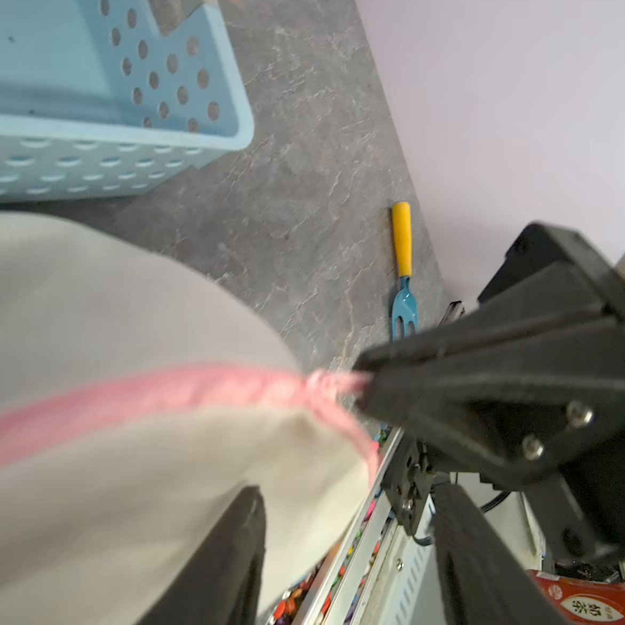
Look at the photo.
sideways offset the light blue perforated basket at pixel column 5, row 92 vs gripper
A rough figure will do. Reply in plain English.
Should be 16 cm to the left.

What is the forward (approach-axis) distance from the jaw tips to the light blue perforated basket at pixel column 5, row 92? A rough figure will do. Reply in plain English.
Close to 12 cm.

Which vertical adjustment, up or down in the camera picture, aims the jaws straight at the light blue perforated basket at pixel column 5, row 92? Reply in plain English.
I'd say up.

